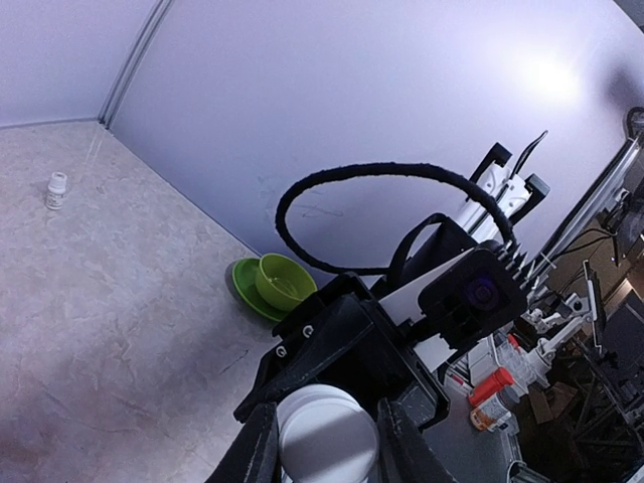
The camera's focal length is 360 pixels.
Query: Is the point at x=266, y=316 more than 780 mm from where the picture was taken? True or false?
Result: false
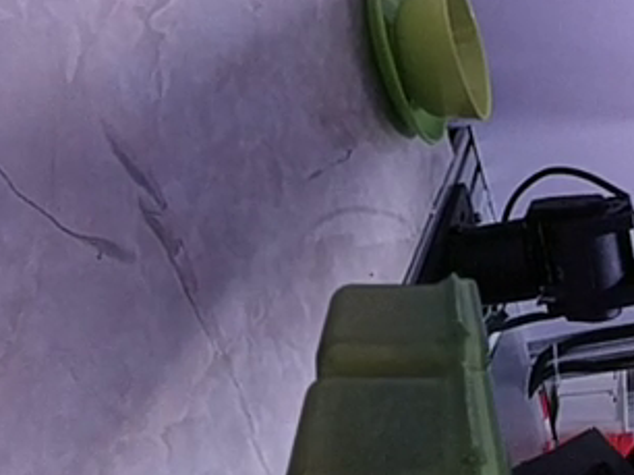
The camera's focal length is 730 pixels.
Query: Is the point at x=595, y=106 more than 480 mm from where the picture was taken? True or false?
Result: true
